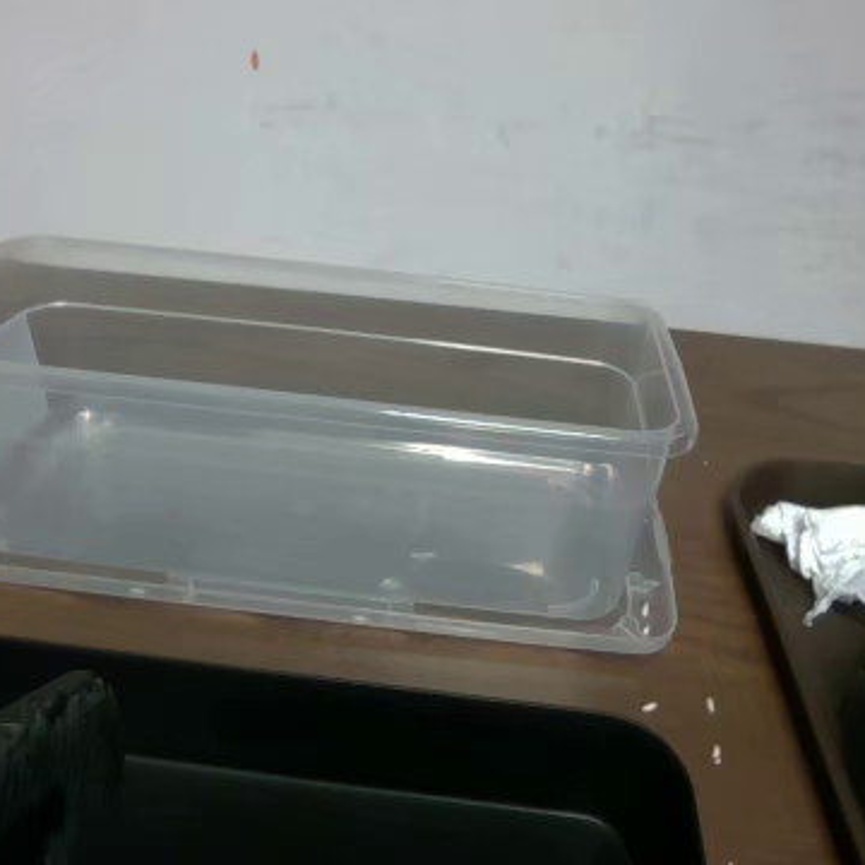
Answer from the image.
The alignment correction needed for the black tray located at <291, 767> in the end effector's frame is 6.1 cm left and 14.3 cm down.
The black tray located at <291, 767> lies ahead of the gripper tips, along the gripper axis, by 11.4 cm.
